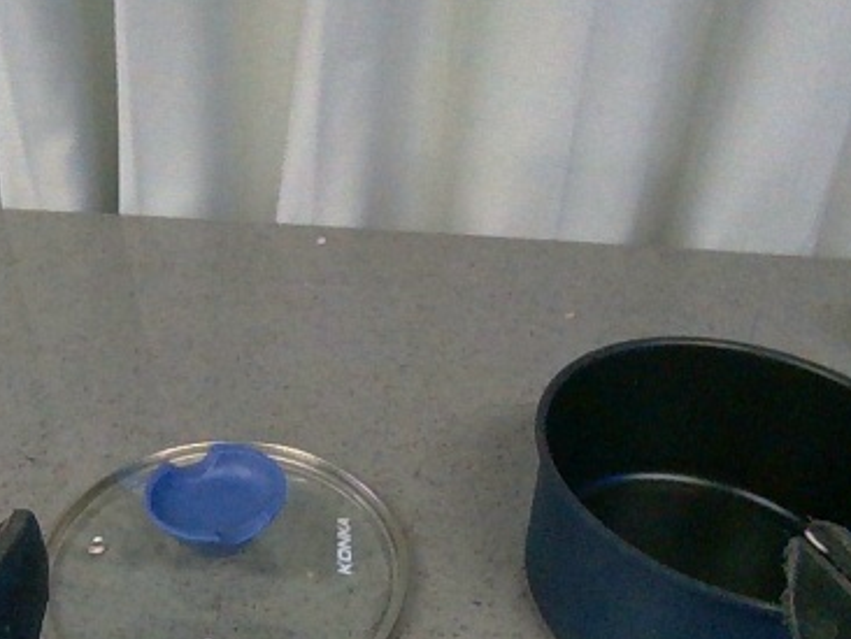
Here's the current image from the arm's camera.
left or right to line up w/ the lid located at 215,602? -> left
From this vantage point, how far off is the lid located at 215,602? I need it in cm. Round it. Digits only. -> 40
How far is the lid located at 215,602 from the tool's pointing line, up or down, in the wrist camera image? I need it in cm. Round it. -> 23 down
